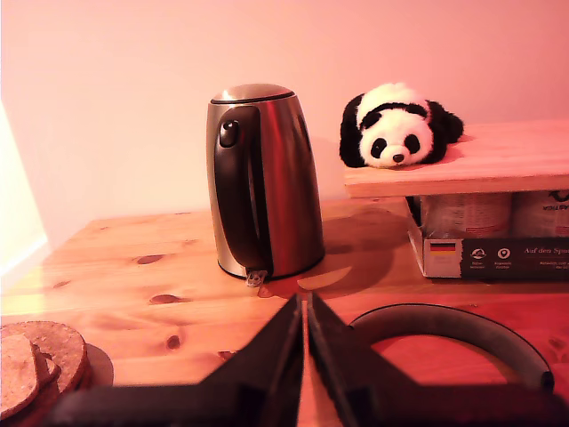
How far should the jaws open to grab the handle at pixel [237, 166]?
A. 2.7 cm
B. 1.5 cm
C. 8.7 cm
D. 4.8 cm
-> D
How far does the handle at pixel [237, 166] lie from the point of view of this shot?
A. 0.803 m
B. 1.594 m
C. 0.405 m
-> C
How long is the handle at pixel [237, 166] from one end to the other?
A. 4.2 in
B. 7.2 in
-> B
